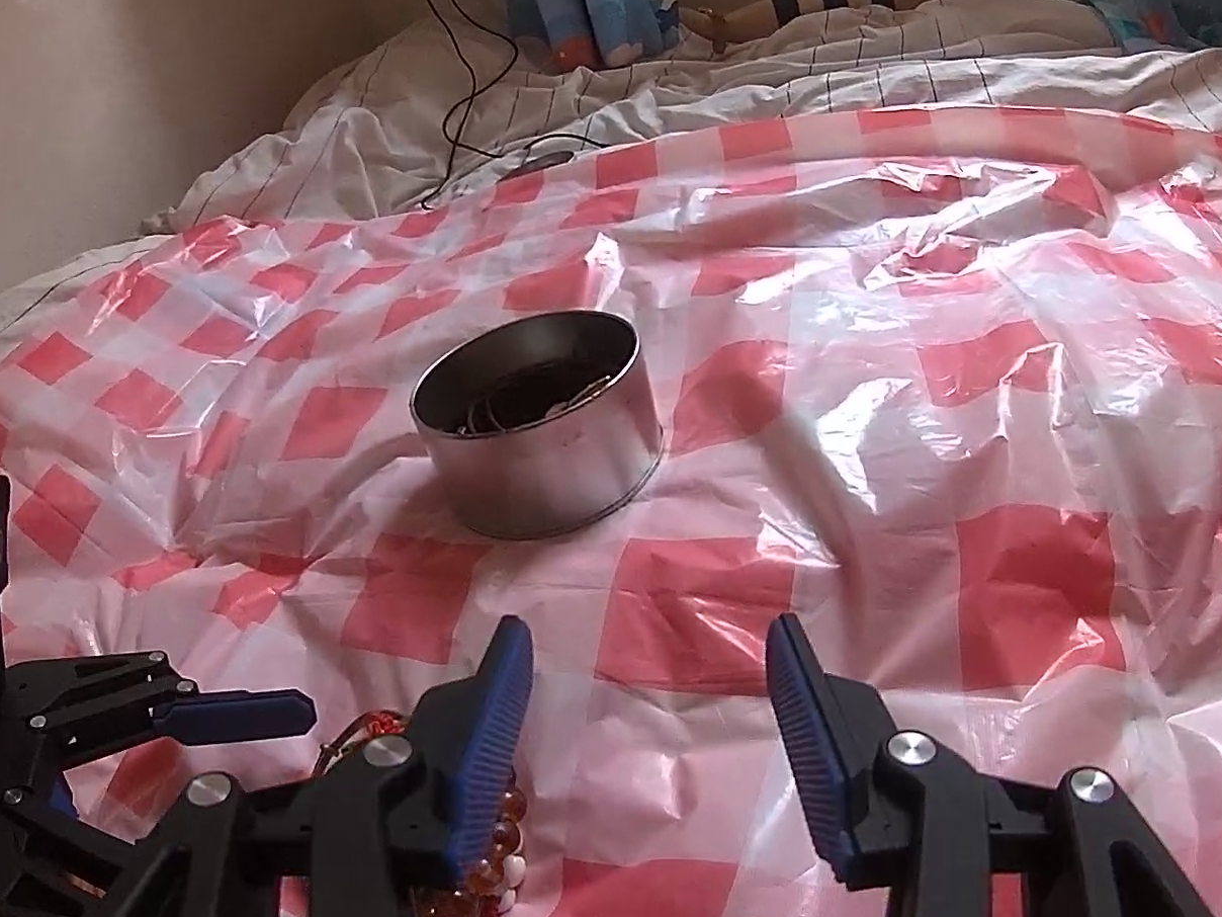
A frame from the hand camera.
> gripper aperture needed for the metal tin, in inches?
roughly 3.5 inches
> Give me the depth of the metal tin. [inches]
11.2 inches, roughly.
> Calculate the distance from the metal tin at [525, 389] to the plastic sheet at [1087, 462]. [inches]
Close to 9.3 inches.
